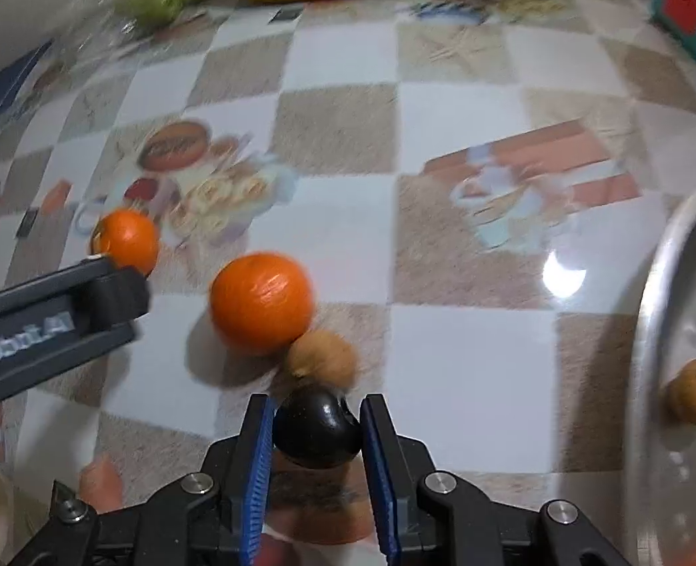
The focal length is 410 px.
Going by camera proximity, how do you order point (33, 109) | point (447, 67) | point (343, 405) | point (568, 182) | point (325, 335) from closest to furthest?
point (343, 405) → point (325, 335) → point (568, 182) → point (447, 67) → point (33, 109)

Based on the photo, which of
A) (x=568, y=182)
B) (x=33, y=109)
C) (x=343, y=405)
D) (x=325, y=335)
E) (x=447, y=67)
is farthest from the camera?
(x=33, y=109)

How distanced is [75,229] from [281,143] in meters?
0.142

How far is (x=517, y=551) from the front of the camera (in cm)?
6.4

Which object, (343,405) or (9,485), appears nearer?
(343,405)

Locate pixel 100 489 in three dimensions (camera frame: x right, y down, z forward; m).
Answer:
(-0.115, 0.097, 0.149)

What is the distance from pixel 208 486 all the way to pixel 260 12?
1.030 ft

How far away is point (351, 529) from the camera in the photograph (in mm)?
130

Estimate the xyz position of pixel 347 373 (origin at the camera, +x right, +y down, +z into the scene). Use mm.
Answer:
(0, 30, 136)

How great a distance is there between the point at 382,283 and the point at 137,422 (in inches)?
4.94

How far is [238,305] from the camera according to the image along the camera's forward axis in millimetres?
136

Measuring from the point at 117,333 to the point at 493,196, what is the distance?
152mm

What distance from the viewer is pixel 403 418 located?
143mm

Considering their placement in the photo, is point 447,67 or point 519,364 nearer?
point 519,364

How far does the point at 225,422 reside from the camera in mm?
153

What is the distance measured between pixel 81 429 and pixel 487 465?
0.187 meters

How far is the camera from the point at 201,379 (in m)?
0.162

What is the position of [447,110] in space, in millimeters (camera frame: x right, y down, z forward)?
(51, -87, 189)

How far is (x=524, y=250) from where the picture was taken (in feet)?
0.513

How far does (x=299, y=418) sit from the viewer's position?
114 millimetres

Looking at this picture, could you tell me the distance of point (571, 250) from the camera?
0.500 feet

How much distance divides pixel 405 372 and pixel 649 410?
0.295 ft

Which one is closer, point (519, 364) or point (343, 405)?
point (343, 405)
